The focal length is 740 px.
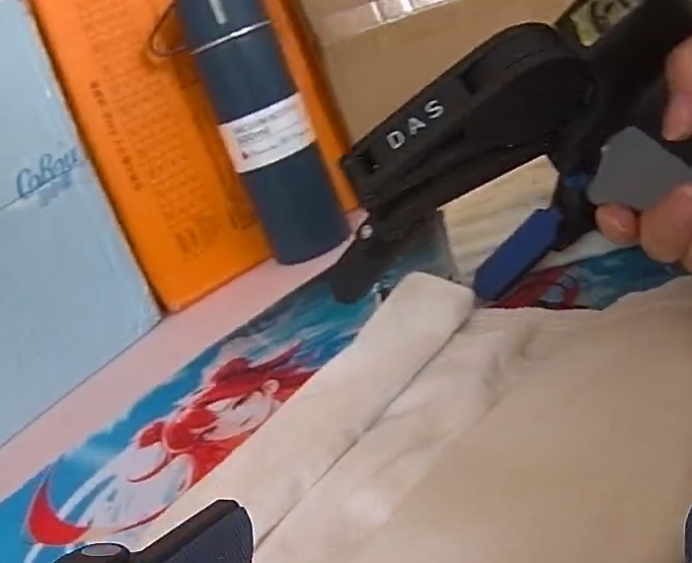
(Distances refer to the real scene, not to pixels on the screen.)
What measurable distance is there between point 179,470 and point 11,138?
0.943 ft

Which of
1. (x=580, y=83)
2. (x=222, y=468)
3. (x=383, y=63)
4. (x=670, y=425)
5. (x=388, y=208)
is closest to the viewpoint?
(x=670, y=425)

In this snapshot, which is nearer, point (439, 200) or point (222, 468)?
point (439, 200)

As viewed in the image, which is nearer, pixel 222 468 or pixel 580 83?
pixel 580 83

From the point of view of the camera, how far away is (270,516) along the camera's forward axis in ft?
0.83

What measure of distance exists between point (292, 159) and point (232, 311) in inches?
4.58

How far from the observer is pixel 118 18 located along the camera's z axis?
0.52 meters

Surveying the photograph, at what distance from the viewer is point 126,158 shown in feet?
1.76

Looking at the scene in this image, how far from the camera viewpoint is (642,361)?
0.745ft

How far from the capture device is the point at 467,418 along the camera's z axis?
252 millimetres

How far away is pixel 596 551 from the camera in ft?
0.55

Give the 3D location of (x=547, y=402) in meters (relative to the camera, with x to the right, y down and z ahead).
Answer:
(0.065, 0.040, 0.233)

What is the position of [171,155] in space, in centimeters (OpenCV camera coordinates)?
(-13.6, -9.6, 55.3)

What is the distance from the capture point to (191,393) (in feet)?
1.32

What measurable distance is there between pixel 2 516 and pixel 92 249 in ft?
0.71

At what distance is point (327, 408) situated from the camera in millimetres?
297

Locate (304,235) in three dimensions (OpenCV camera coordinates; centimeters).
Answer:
(-3.1, -3.4, 54.7)

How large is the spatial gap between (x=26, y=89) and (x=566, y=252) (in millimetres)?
384

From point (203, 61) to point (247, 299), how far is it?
17.3 centimetres

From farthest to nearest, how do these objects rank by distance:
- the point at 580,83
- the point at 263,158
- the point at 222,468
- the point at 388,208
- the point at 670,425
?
1. the point at 263,158
2. the point at 222,468
3. the point at 388,208
4. the point at 580,83
5. the point at 670,425

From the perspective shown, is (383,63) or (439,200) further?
(383,63)

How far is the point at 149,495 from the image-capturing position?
317 mm

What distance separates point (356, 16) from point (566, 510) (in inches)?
18.71
